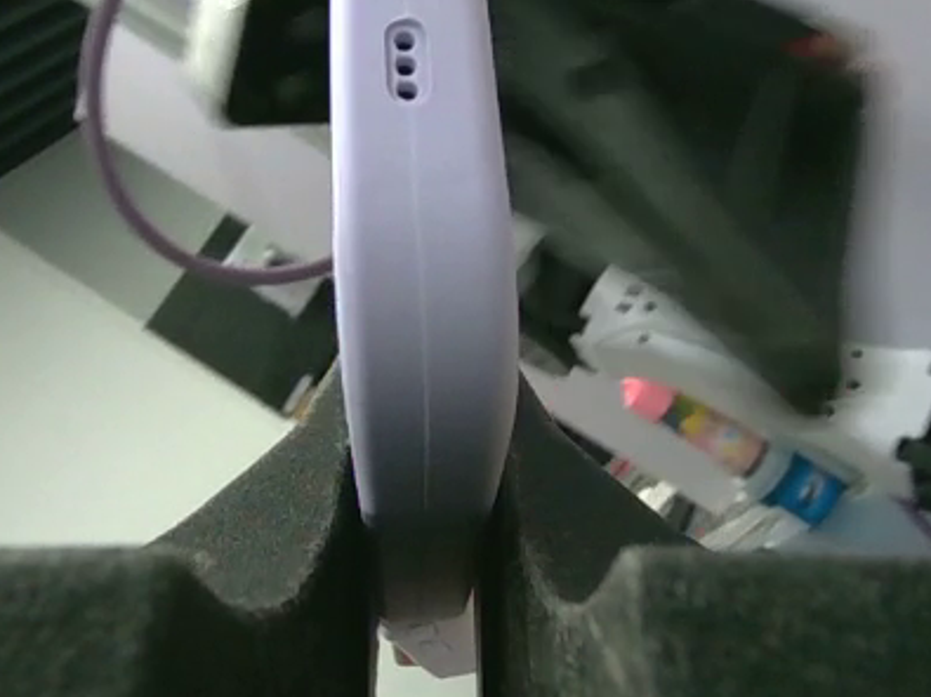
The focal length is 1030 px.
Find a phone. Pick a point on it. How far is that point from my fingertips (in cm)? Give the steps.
Where the fingertips would meet: pixel (429, 366), depth ≈ 15.0 cm
Phone: pixel (425, 269), depth ≈ 7.9 cm
Forward = object depth − fingertip depth = 7.9 − 15.0 = -7.1 cm
Right of the fingertips ≈ 0.0 cm
Down from the fingertips ≈ -1.5 cm
Total distance = √(forward² + right² + down²) = √((-7.1)² + 0.0² + (-1.5)²) = 7.3 cm
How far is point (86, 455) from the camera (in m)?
3.04
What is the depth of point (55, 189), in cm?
373.1
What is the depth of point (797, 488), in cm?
87.4
